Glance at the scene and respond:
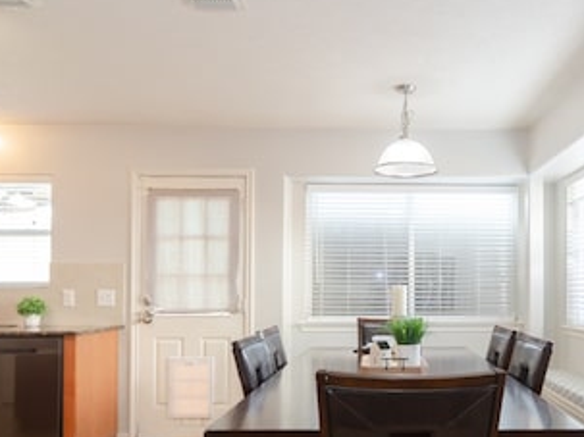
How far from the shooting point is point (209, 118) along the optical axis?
453 centimetres

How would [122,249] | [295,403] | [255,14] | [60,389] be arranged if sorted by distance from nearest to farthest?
[295,403]
[255,14]
[60,389]
[122,249]

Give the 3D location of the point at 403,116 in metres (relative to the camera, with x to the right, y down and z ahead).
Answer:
(0.80, -0.71, 4.01)

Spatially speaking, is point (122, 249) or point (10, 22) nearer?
point (10, 22)

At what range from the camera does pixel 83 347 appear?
13.8 ft

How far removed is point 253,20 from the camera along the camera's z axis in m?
2.87

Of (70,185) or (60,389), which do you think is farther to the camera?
(70,185)

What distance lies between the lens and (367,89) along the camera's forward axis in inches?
145

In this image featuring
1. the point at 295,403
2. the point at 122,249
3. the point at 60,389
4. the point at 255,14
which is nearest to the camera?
the point at 295,403

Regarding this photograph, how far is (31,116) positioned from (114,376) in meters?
2.03

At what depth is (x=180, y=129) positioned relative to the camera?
15.7 feet

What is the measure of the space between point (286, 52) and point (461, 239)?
2.19 meters

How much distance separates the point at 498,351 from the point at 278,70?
80.2 inches

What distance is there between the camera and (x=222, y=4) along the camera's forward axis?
2736 mm

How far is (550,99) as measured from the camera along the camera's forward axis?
142 inches

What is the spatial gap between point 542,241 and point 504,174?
0.62m

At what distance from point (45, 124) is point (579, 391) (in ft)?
14.3

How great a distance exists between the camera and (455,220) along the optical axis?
4565 mm

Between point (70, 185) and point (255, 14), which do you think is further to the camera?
point (70, 185)

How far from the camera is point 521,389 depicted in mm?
2078

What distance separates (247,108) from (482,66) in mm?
1737

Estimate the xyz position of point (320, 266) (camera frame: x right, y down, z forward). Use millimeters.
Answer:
(259, 405, 4716)

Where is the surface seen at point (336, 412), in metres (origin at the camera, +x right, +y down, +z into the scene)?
(0.11, 0.49, 1.41)
